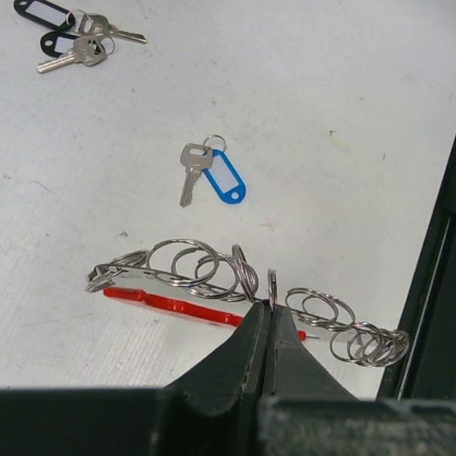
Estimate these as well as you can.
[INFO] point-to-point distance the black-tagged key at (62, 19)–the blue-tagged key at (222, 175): 7 in
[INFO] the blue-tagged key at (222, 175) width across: 1 in
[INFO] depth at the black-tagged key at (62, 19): 13 in
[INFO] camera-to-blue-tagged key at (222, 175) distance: 13 in
